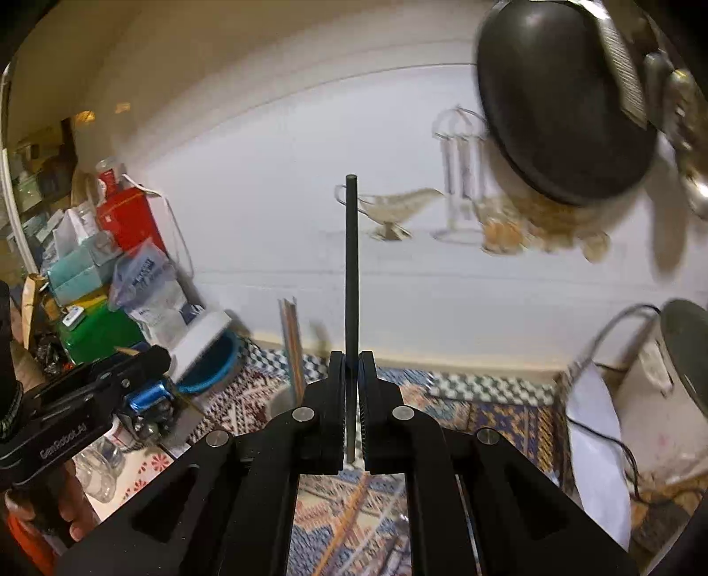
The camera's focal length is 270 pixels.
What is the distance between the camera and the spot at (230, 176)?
Somewhere near 374 mm.
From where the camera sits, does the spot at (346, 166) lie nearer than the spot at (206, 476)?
no
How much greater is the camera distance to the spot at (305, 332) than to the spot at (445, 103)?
Roughly 292 mm farther from the camera.
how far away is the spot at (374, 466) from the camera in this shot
Around 65 mm.
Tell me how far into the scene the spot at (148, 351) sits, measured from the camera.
About 136 mm from the camera.
